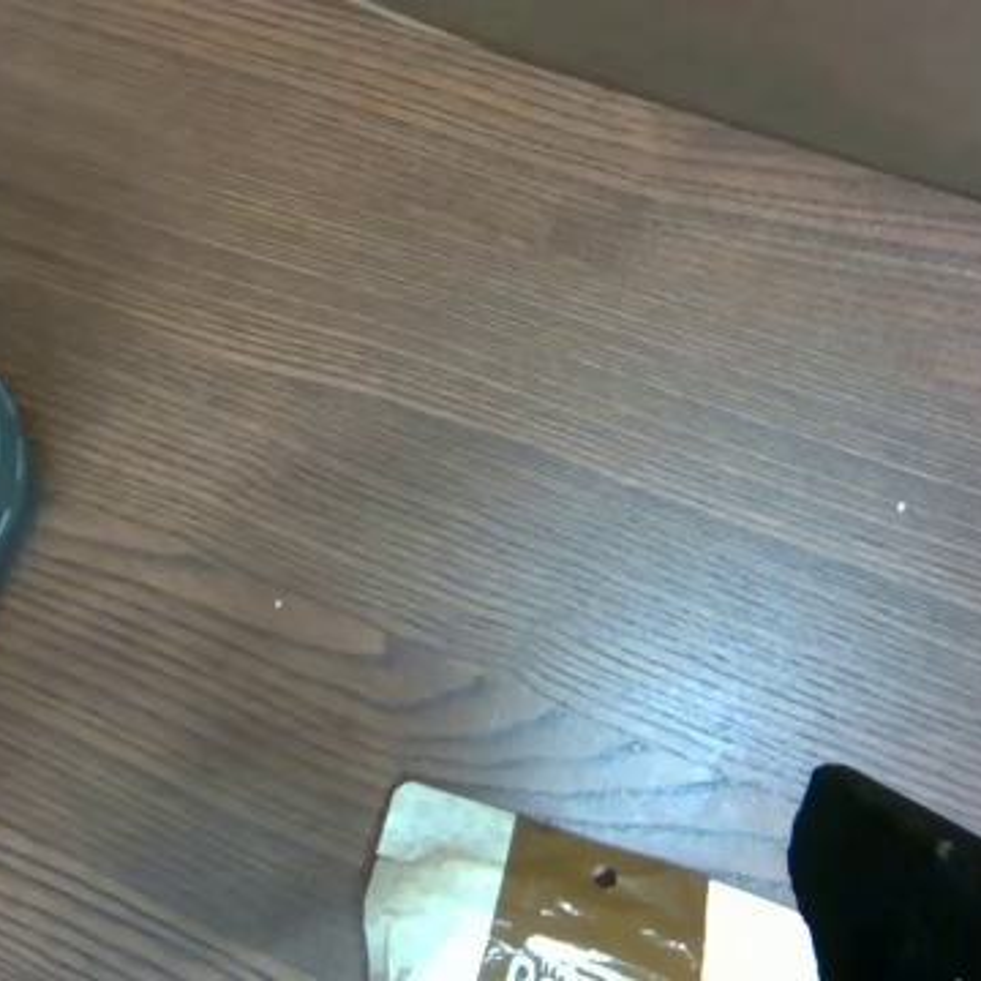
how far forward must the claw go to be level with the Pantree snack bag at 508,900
13.4 centimetres.

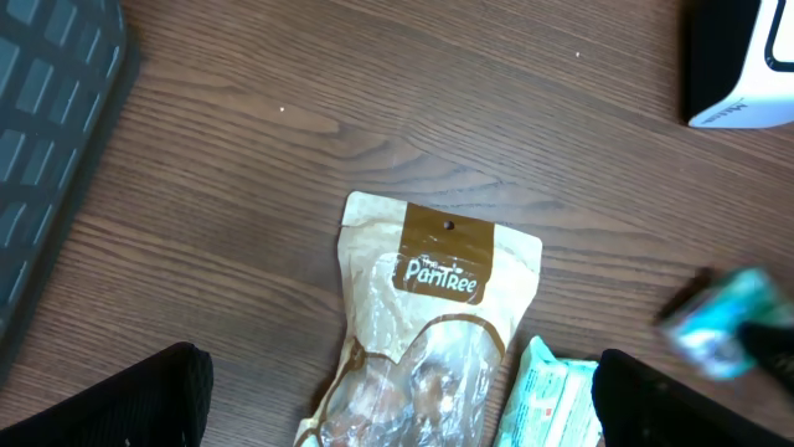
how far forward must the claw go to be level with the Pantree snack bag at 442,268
16.9 centimetres.

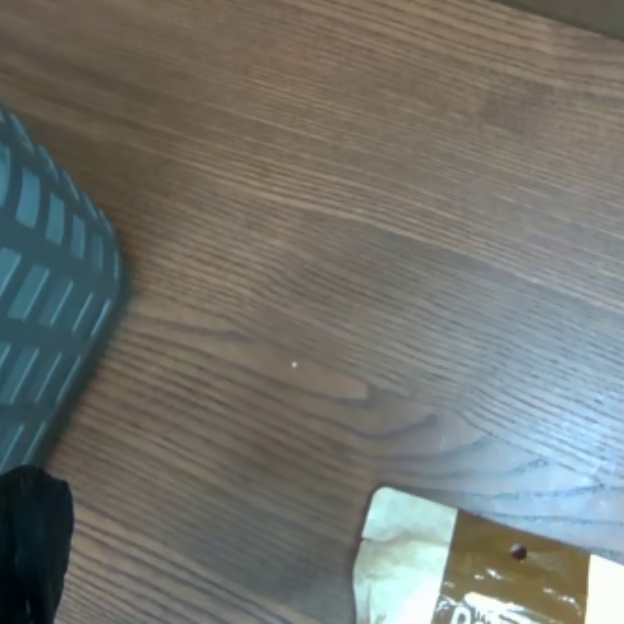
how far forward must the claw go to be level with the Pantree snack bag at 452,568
13.4 centimetres.

